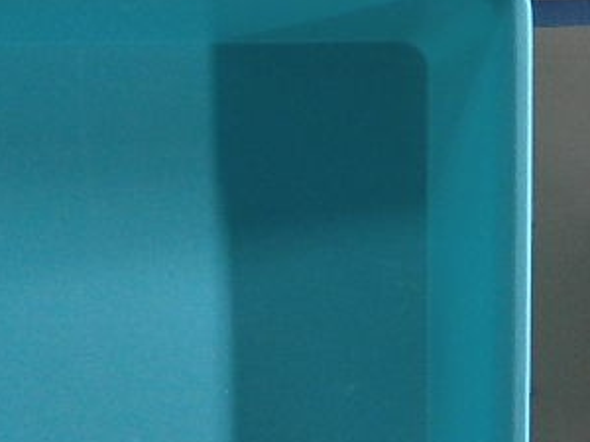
I want to know how far point (567, 183) is from the camera. Report lengths in centimeters. Answer in JSON. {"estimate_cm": 34}
Report the point-to-point distance between point (567, 183) and point (233, 73). Report lengths in centimeters. Answer in JSON. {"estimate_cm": 13}
the depth at point (233, 73), in centimeters? Answer in JSON. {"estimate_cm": 33}
Depth-wise, point (419, 427) or point (480, 48): which comes first? Answer in JSON. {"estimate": "point (480, 48)"}
How far is point (480, 48) from point (323, 158), in centimeters? Answer in JSON. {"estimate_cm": 8}
So how far away from us is point (392, 224) in this picture, in centimeters? Answer in JSON. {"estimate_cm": 34}
